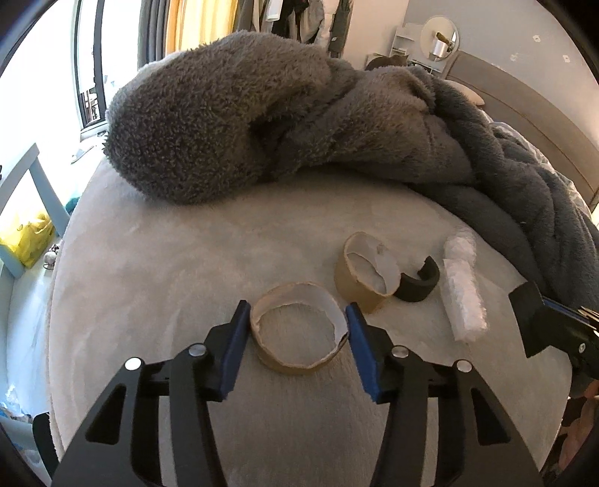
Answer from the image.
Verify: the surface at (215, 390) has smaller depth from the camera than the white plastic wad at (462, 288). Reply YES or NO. YES
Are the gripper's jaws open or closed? Open, with a gap between them.
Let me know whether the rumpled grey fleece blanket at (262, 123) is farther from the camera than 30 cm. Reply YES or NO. NO
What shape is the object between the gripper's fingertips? It is a round, hollow ring.
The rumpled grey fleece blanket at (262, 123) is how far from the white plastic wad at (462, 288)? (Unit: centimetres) Straight line: 18.5 cm.
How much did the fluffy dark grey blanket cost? Can't tell from the photo.
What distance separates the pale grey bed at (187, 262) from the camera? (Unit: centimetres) Estimated at 13.7 cm.
